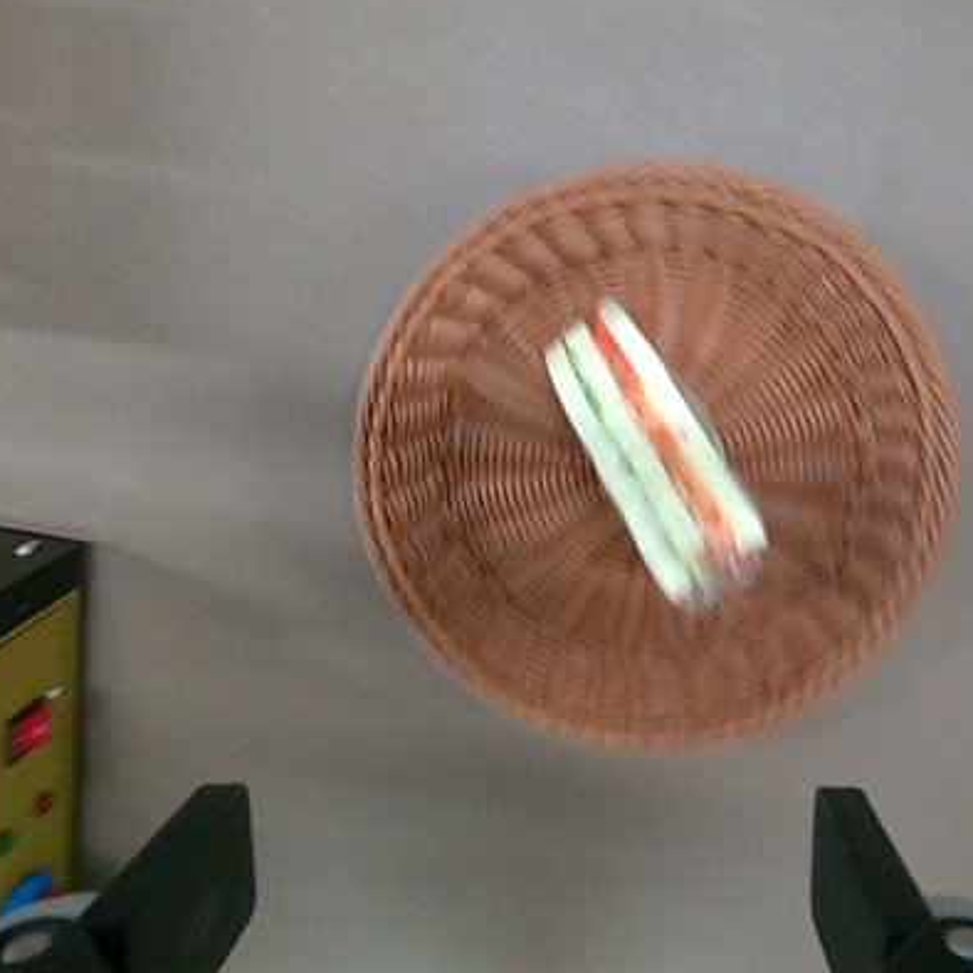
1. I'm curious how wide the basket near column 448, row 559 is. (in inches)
11.4 in
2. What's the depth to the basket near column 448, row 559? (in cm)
50.9 cm
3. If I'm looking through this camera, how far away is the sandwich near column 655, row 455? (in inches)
16.6 in
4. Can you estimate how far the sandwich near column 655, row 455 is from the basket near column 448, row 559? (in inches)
5.8 in
